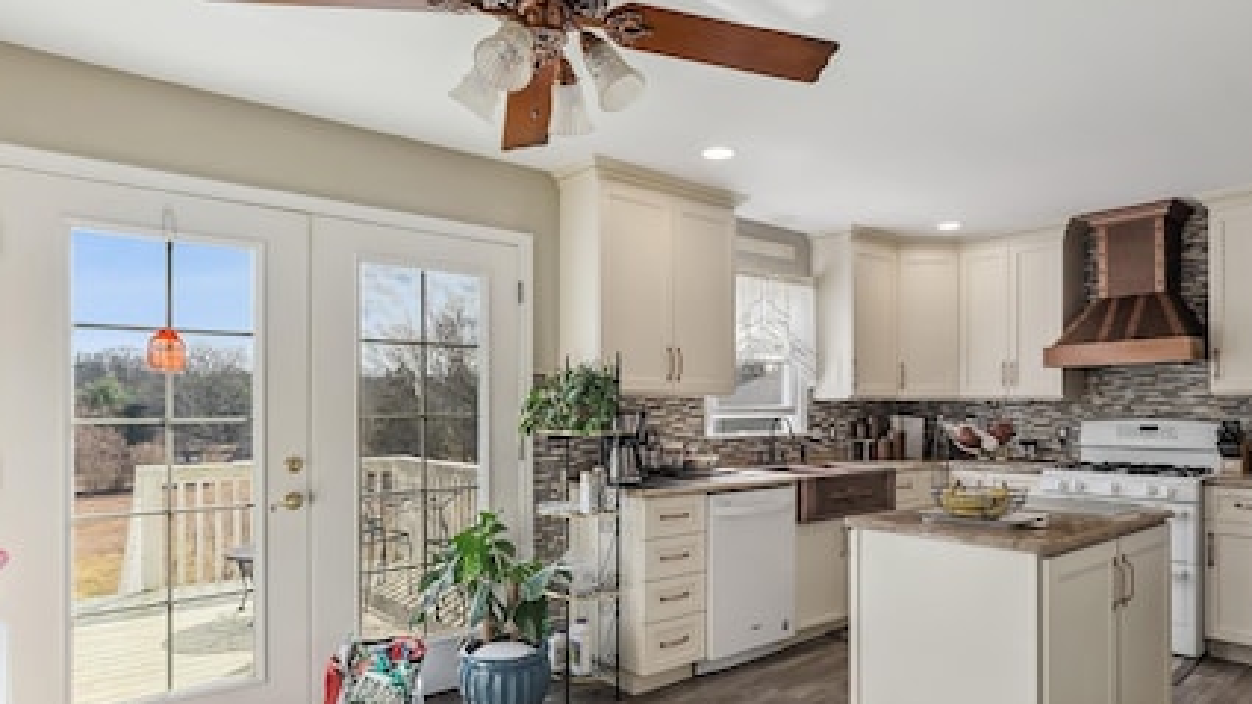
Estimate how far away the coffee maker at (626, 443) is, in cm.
404.3
